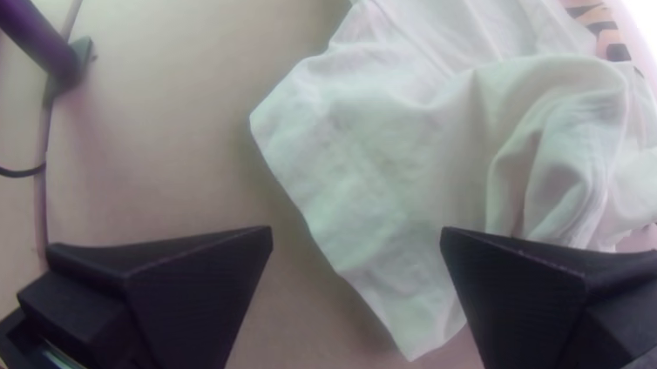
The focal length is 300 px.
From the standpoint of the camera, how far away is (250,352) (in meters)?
0.134

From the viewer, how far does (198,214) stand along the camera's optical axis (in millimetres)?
146

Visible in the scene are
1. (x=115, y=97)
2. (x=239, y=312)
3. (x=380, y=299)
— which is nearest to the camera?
(x=239, y=312)

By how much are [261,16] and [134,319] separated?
184mm

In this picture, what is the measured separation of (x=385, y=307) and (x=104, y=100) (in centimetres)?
20.7

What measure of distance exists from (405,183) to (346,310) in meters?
0.072

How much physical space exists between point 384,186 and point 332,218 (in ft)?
0.082

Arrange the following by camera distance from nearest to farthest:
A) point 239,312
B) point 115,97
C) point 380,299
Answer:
point 239,312 → point 380,299 → point 115,97

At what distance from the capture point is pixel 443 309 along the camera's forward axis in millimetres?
114

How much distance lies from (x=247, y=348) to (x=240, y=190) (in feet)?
0.273

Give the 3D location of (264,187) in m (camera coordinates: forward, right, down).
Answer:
(0.151, -0.033, 0.002)

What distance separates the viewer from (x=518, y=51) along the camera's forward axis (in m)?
0.177

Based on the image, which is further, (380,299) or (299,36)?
(299,36)

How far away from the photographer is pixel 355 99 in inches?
4.85

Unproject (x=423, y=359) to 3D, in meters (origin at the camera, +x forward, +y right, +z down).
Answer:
(0.138, 0.049, 0.098)

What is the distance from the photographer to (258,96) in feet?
0.525

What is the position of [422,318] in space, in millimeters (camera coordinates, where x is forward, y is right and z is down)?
(115, 38, 59)

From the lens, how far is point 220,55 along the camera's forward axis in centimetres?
16.4

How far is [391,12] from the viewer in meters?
0.153

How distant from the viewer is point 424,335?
114 millimetres

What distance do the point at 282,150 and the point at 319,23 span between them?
0.322 feet

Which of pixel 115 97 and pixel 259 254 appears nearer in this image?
pixel 259 254

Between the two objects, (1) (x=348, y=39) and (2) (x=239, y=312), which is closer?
(2) (x=239, y=312)
